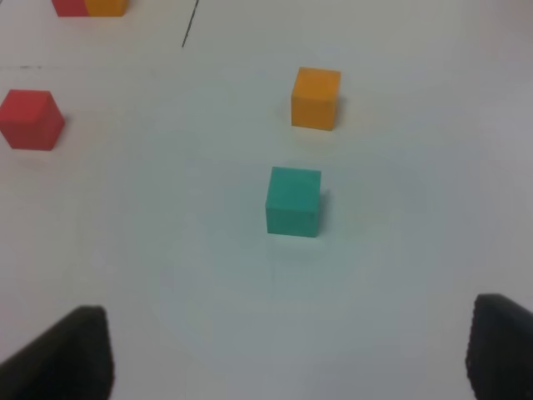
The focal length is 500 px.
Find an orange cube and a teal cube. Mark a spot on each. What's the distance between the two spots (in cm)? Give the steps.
Orange cube: at (316, 99), depth ~ 45.5 cm
Teal cube: at (293, 202), depth ~ 38.7 cm
Offset in the image plane ~ 9.7 cm
Depth offset = 45.5 - 38.7 = 6.8 cm
Straight-line distance = sqrt(offset in the image plane**2 + depth offset**2) = sqrt(9.7**2 + 6.8**2) = 11.8 cm
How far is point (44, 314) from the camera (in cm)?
37.7
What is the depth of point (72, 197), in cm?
44.6
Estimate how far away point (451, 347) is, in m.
0.346
